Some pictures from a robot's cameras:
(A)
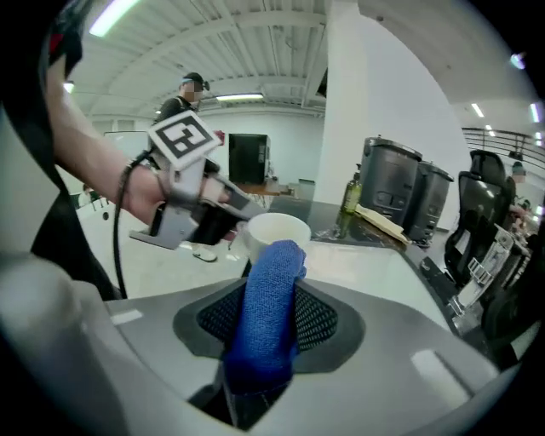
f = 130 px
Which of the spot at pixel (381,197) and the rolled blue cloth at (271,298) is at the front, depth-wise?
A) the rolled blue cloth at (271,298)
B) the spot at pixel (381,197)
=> A) the rolled blue cloth at (271,298)
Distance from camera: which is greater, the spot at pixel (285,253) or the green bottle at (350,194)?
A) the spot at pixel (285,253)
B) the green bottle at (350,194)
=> B) the green bottle at (350,194)
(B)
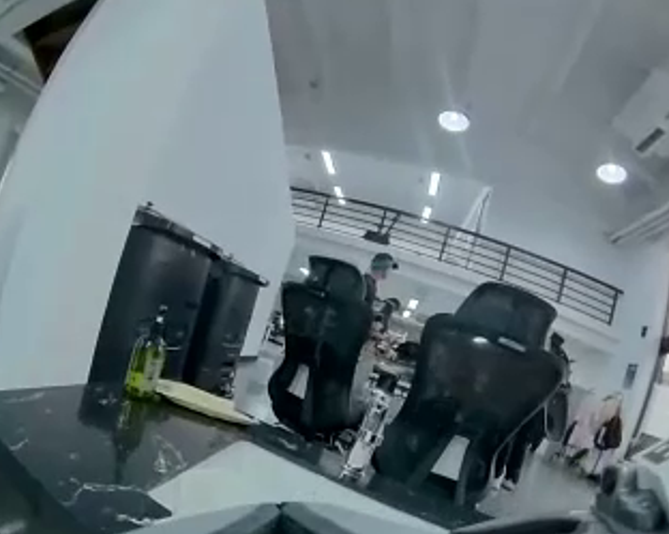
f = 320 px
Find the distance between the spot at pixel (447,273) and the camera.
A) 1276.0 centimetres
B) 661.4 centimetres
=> B) 661.4 centimetres
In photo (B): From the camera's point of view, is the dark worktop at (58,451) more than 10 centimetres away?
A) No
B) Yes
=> B) Yes
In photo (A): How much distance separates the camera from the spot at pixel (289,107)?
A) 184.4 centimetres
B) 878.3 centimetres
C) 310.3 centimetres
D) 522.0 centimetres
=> C) 310.3 centimetres
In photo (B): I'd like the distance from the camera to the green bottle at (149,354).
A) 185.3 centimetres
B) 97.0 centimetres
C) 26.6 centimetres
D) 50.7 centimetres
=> D) 50.7 centimetres
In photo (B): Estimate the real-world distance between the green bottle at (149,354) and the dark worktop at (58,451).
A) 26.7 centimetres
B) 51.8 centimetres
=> A) 26.7 centimetres
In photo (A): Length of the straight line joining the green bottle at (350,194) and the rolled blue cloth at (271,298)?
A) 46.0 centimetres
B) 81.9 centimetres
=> A) 46.0 centimetres
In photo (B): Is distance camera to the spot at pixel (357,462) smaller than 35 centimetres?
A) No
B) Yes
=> A) No
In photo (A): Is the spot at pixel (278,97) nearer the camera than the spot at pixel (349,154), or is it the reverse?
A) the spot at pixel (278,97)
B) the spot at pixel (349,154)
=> B) the spot at pixel (349,154)
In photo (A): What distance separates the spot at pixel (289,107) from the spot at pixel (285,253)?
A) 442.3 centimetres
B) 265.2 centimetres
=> A) 442.3 centimetres
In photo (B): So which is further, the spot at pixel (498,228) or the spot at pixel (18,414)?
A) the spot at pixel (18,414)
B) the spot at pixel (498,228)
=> B) the spot at pixel (498,228)
